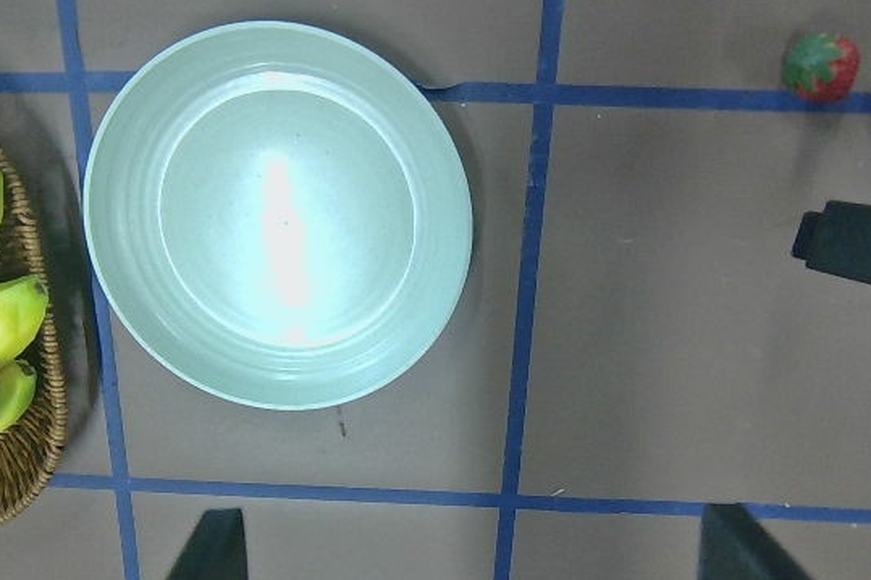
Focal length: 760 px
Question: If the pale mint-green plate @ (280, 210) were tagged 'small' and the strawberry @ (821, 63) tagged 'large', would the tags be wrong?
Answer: yes

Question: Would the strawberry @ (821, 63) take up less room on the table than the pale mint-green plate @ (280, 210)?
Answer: yes

